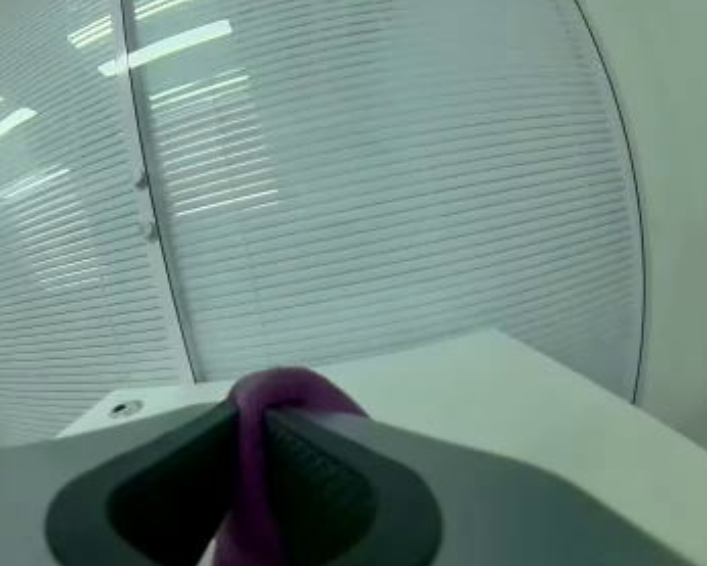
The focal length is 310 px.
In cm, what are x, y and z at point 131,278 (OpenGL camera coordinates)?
(-44.3, -0.2, -51.7)

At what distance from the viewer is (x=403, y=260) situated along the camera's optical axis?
0.600 meters

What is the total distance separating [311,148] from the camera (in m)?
0.533

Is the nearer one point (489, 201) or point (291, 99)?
point (291, 99)

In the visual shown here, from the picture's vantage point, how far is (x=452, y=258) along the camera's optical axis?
2.013 ft

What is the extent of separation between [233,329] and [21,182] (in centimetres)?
63.8

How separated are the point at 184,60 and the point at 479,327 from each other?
0.807 metres

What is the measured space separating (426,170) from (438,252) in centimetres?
15.3

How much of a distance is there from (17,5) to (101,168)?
0.664 m

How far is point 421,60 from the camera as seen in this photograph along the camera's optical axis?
1.736 feet

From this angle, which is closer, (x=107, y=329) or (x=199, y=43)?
(x=199, y=43)

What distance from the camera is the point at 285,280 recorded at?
57.6 cm

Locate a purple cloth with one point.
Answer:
(240, 538)

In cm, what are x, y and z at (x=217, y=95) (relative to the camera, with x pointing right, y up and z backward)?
(-24.0, 36.3, -48.2)

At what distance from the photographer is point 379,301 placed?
61.0 cm

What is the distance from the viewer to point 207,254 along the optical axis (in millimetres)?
542

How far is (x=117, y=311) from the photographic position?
1.720 feet
